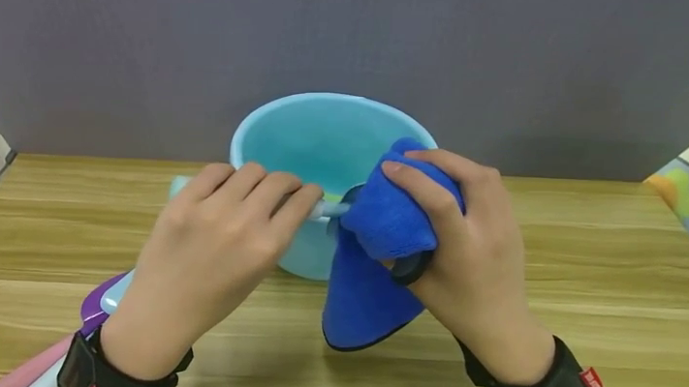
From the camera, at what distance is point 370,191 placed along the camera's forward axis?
0.936ft

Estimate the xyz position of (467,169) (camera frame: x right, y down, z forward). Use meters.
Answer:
(0.075, -0.017, 0.284)

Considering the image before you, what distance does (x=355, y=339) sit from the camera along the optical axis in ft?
1.25

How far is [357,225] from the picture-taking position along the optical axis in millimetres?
288

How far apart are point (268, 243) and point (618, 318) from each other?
0.49 metres

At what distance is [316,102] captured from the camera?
1.682ft

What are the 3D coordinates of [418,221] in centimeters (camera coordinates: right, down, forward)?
(4.3, 1.9, 27.0)

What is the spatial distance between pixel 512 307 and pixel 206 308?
197 mm

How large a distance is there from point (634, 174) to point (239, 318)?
0.64m

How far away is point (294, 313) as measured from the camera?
1.697 ft

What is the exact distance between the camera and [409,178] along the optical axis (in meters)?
0.28

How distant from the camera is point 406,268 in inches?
11.25

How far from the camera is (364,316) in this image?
370mm

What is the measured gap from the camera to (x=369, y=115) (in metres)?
0.51

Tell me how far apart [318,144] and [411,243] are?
30.4 centimetres

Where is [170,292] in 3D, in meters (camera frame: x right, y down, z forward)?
(-0.095, 0.060, 0.229)
